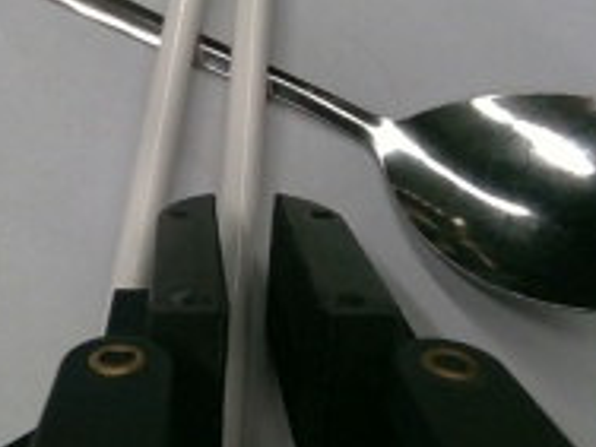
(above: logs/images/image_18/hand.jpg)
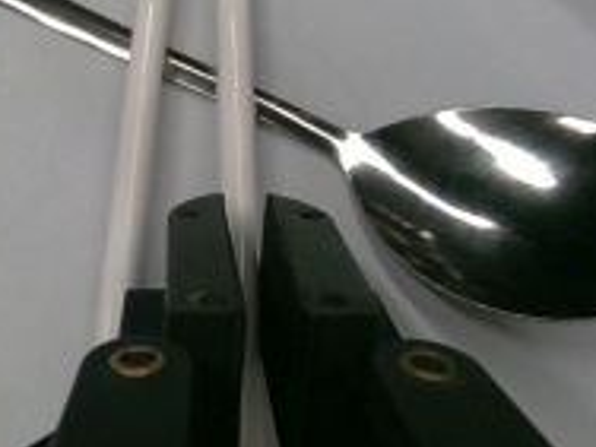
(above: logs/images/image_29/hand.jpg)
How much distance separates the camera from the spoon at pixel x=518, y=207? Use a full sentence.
From where the picture was taken, the spoon at pixel x=518, y=207 is about 11 centimeters away.
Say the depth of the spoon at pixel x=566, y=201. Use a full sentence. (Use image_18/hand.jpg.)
The camera's distance to the spoon at pixel x=566, y=201 comes out to 11 centimeters.
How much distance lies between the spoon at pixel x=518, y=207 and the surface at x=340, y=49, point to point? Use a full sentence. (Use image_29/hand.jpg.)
Measured point to point, the spoon at pixel x=518, y=207 and the surface at x=340, y=49 are 5 centimeters apart.
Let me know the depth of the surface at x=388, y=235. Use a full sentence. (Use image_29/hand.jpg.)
The depth of the surface at x=388, y=235 is 12 centimeters.
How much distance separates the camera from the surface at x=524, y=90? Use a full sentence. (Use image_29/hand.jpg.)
The camera is separated from the surface at x=524, y=90 by 14 centimeters.
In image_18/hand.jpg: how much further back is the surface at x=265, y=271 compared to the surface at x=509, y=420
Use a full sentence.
Behind the surface at x=509, y=420, at a greater camera distance, sits the surface at x=265, y=271, by 4 centimeters.
